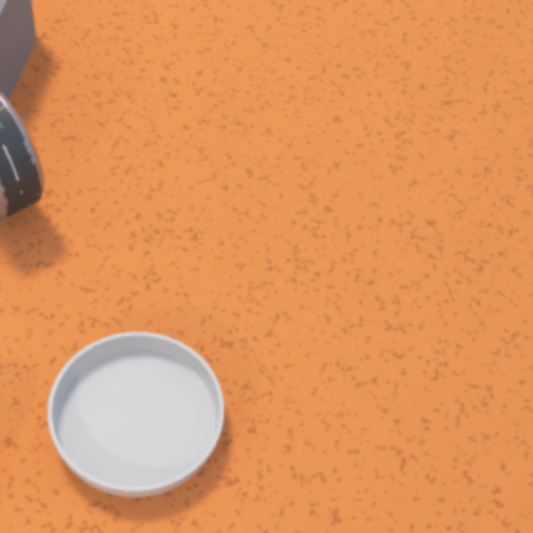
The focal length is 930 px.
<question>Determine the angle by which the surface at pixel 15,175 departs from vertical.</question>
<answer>21 degrees.</answer>
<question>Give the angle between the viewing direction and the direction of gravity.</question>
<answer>36 degrees.</answer>
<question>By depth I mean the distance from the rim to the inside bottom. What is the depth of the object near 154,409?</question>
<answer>0.014 meters.</answer>
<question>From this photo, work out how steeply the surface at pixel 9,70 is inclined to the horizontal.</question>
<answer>90 degrees.</answer>
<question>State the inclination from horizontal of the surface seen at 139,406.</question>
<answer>0 degrees.</answer>
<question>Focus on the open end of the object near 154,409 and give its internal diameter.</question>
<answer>0.095 meters.</answer>
